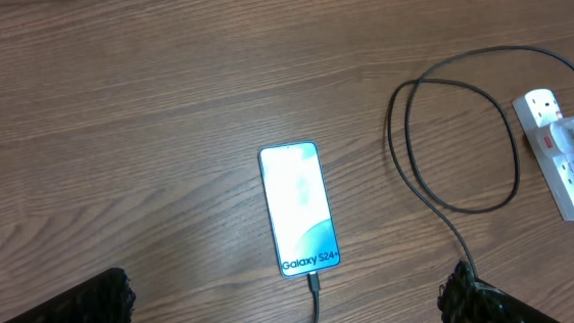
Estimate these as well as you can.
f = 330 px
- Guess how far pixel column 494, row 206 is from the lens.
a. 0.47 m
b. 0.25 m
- a
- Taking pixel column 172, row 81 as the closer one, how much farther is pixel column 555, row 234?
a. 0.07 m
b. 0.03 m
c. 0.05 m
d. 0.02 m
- a
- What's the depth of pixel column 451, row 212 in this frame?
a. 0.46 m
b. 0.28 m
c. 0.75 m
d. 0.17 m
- a
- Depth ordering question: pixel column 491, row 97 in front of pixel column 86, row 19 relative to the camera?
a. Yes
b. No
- b
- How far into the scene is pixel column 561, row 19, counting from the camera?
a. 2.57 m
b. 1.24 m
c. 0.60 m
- c
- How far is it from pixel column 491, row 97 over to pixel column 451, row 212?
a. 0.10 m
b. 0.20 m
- b
